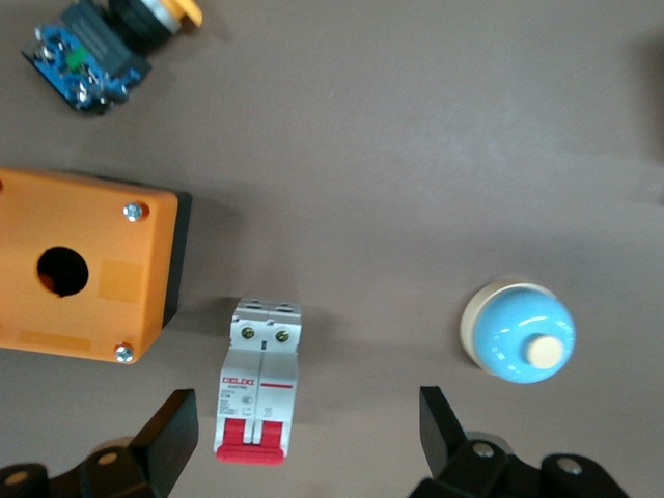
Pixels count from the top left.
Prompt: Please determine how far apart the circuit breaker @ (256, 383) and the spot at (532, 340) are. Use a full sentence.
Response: The circuit breaker @ (256, 383) and the spot at (532, 340) sit about 0.151 metres from each other.

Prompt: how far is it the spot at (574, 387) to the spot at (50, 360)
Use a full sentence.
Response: The distance of the spot at (574, 387) from the spot at (50, 360) is about 0.340 metres.

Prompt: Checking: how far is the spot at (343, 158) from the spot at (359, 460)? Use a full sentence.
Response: The direct distance between the spot at (343, 158) and the spot at (359, 460) works out to 0.200 metres.

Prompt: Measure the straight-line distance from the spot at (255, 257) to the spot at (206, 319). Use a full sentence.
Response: The spot at (255, 257) and the spot at (206, 319) are 0.048 metres apart.

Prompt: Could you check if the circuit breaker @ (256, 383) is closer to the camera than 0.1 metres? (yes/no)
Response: no

